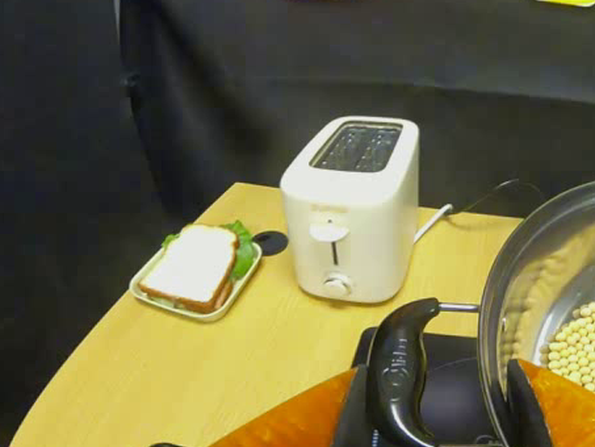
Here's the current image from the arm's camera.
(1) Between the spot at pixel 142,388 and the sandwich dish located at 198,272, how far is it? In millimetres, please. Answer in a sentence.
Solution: The sandwich dish located at 198,272 and the spot at pixel 142,388 sit about 154 millimetres from each other.
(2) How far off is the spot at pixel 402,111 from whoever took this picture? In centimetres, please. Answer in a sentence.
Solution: The camera sees the spot at pixel 402,111 at a depth of 60.7 centimetres.
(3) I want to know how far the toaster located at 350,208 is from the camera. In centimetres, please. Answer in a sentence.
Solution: Relative to the camera, the toaster located at 350,208 sits at a depth of 36.3 centimetres.
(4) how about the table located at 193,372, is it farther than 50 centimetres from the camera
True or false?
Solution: False
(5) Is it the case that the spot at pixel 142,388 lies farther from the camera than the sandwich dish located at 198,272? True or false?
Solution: False
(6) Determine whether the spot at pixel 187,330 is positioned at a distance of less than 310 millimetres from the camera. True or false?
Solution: False
